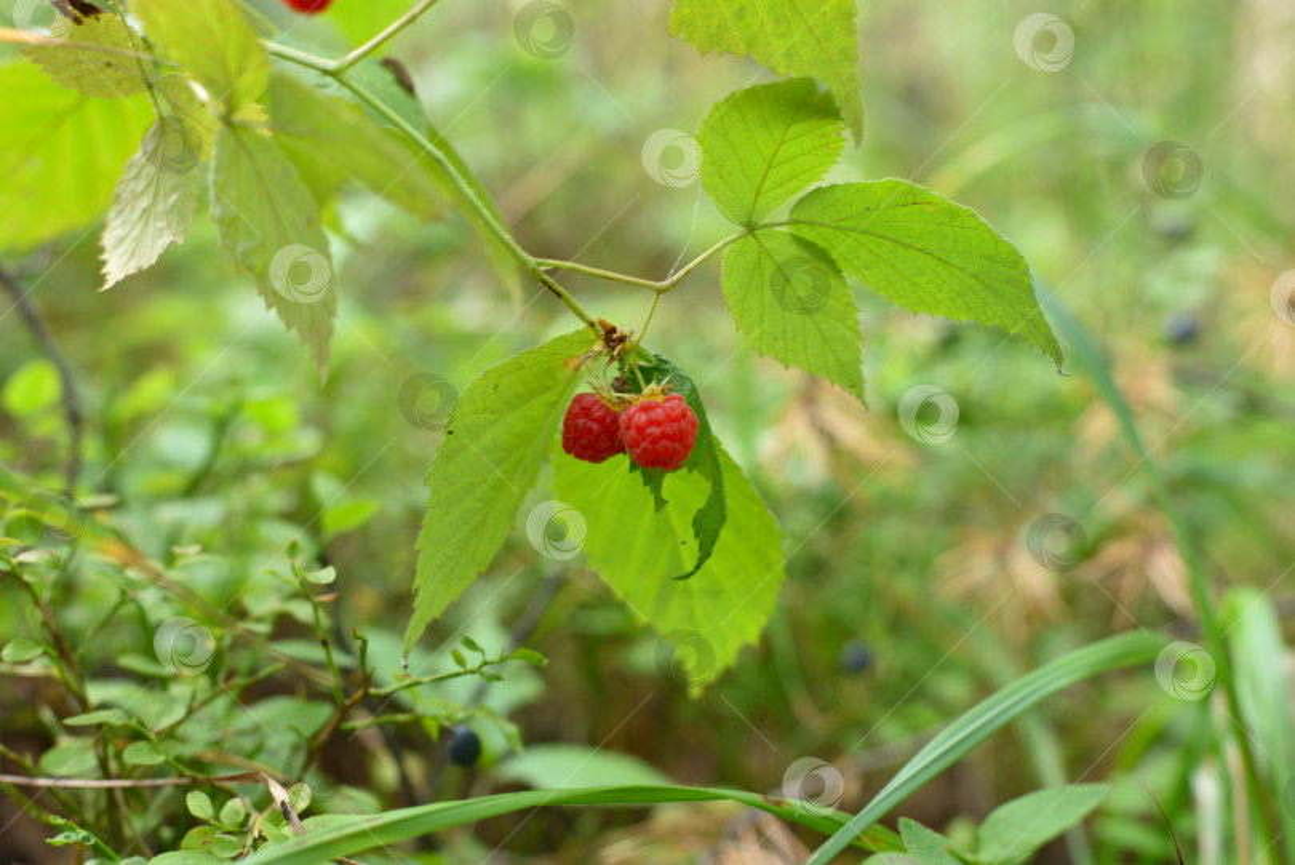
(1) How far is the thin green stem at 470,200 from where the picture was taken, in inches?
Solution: About 9.4 in.
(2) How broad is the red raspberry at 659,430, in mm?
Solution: About 14 mm.
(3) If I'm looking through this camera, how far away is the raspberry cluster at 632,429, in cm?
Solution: About 22.3 cm.
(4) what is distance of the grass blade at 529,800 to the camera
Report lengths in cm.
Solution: About 21.9 cm.
